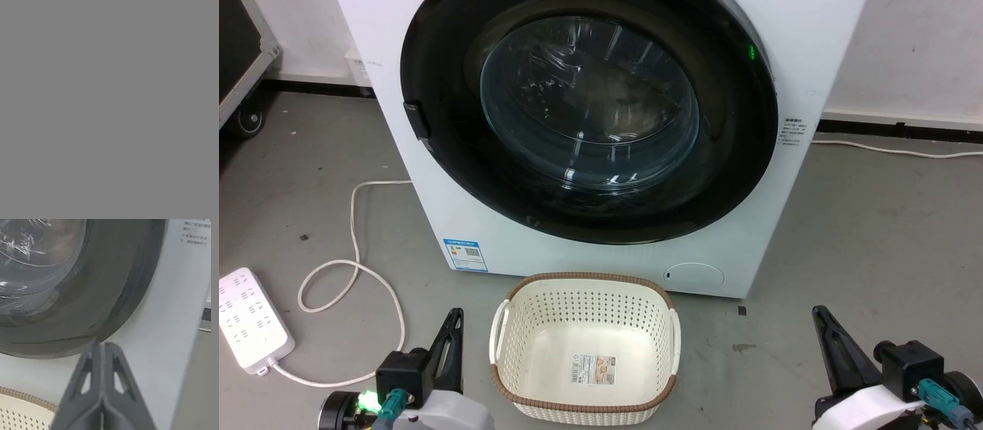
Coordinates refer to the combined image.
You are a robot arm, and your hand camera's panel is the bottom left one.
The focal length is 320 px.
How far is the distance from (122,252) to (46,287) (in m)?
0.177

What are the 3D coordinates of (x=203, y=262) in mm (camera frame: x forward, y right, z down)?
(411, 124, -77)

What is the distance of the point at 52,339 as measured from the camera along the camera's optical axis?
49.0cm

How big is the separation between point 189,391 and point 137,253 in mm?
536

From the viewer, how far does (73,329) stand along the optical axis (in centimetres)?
46.6

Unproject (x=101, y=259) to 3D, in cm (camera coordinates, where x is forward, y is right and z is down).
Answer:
(39.8, -0.4, -7.9)

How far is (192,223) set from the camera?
0.394 m

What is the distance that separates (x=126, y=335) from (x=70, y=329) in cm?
9.4

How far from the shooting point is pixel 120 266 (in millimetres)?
390

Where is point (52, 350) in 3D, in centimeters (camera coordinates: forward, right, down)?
(50.1, -8.3, 4.1)

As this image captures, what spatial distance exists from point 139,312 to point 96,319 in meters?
0.074

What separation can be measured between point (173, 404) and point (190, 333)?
0.152 meters

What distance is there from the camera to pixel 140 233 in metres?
0.361

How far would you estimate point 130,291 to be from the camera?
400mm

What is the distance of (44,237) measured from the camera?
503mm

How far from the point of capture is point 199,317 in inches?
17.75

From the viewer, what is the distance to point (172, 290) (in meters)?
0.443

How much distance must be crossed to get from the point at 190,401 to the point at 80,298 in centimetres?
48.3
